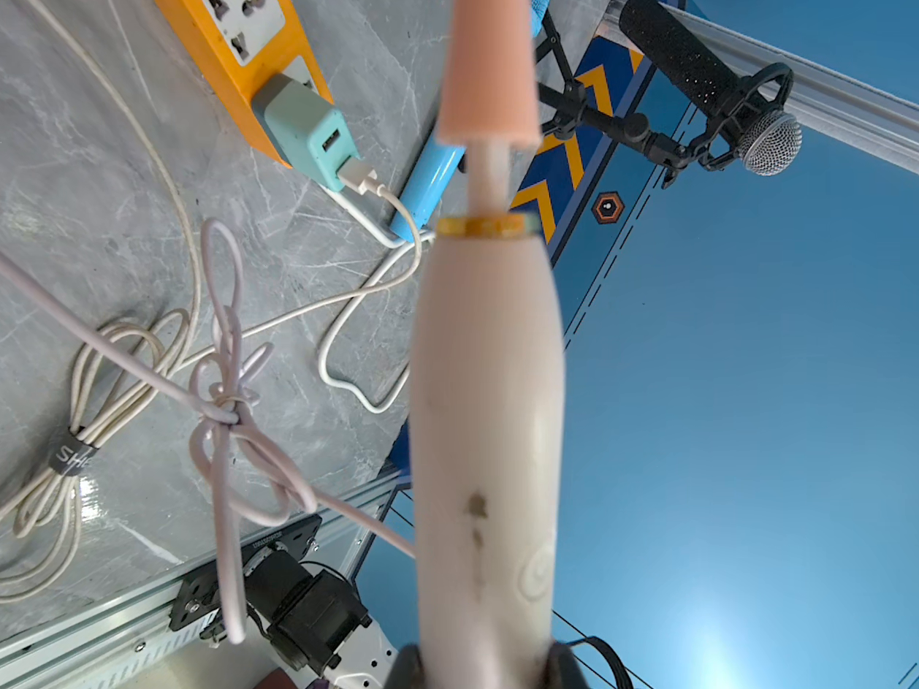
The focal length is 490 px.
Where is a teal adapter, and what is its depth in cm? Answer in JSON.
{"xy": [305, 127], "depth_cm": 24.7}
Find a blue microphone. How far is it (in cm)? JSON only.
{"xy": [437, 164], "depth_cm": 44.2}
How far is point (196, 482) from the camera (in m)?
0.422
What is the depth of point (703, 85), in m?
0.474
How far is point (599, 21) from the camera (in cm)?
63.8
